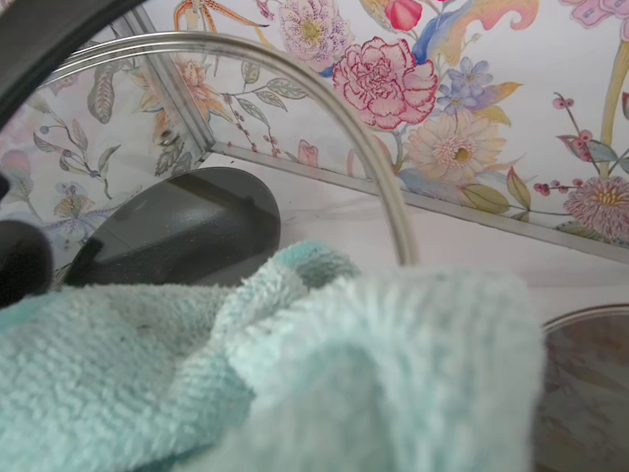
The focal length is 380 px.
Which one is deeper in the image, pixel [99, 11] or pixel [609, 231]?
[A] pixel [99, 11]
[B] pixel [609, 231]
[B]
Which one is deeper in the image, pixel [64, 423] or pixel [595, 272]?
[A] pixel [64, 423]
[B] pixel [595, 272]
[B]
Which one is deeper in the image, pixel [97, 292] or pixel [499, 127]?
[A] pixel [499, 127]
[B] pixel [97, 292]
[A]
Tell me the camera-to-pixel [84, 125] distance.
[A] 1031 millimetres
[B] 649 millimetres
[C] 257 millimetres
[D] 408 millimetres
[B]
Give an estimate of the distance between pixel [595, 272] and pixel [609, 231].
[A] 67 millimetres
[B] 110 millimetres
[A]
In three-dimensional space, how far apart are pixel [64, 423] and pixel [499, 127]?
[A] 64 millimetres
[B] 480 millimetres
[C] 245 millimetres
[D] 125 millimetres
[B]
